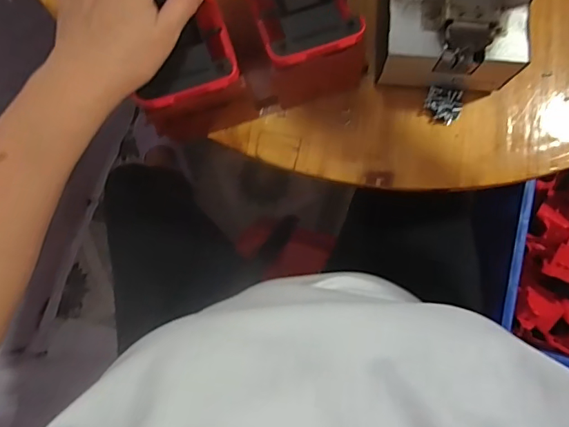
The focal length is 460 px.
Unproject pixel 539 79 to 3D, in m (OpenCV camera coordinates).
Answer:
(0.263, -0.139, 0.437)

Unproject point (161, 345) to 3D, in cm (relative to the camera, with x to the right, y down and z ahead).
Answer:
(-6.2, 6.6, 26.0)

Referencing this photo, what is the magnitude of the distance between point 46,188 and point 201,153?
93.6cm

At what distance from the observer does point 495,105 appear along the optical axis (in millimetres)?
443

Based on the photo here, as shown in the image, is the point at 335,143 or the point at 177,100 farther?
the point at 335,143

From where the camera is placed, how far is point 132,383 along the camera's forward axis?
241 mm

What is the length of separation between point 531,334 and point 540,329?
0.262ft

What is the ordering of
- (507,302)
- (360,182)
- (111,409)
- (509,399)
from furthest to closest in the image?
(507,302) > (360,182) > (111,409) > (509,399)

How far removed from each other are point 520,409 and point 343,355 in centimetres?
8.4

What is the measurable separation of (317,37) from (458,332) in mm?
234

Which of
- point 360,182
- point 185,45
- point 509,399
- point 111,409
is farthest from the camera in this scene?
point 360,182

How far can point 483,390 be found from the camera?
21.4 cm

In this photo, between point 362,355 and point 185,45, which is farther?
point 185,45

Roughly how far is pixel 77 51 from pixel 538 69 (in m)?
0.417

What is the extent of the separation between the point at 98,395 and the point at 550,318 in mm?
839

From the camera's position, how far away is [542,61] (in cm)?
43.6

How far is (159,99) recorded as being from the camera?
1.162ft

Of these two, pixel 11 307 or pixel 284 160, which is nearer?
pixel 11 307

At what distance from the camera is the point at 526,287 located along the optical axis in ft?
2.767

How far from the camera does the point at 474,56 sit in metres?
0.372

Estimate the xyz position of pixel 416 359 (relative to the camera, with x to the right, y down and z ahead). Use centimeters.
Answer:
(6.7, 7.2, 23.6)

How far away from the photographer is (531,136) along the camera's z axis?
437 millimetres

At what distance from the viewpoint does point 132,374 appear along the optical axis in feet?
0.806
